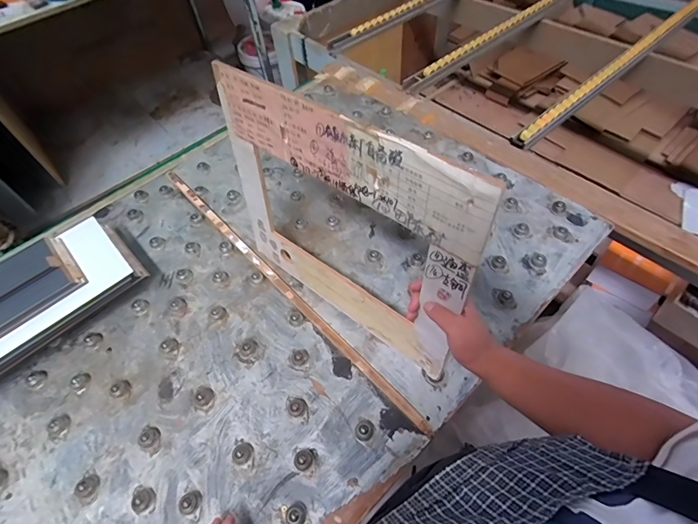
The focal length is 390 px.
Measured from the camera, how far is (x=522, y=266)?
0.758 m

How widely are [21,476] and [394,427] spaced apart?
0.578 m

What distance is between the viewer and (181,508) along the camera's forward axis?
1.834ft

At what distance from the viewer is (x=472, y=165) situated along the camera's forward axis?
2.991 feet

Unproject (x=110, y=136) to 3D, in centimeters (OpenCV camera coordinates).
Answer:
(-133.4, -70.4, 220.4)

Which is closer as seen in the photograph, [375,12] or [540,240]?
[540,240]

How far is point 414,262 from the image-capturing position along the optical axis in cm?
77.3

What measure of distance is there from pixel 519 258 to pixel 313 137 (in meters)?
0.492

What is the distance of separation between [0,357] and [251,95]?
2.152 ft

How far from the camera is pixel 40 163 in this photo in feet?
5.823

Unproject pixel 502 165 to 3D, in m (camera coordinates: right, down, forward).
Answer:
(0.352, -0.221, 0.902)

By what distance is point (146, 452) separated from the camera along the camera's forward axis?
61.4 cm

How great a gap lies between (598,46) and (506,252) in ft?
3.347

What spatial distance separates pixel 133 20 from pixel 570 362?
107.13 inches

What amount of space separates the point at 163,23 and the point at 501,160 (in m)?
2.352

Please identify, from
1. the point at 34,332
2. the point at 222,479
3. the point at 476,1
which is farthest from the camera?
the point at 476,1

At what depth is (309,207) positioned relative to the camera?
88.4 cm

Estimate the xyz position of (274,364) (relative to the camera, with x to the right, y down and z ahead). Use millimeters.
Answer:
(-129, 177, 681)

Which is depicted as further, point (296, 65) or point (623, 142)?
point (623, 142)

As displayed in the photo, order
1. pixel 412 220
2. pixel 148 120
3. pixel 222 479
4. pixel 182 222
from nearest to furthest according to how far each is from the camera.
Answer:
pixel 412 220, pixel 222 479, pixel 182 222, pixel 148 120

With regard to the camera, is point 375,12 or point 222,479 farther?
point 375,12

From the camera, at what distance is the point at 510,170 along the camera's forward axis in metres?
0.888

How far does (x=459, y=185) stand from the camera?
37.8 cm
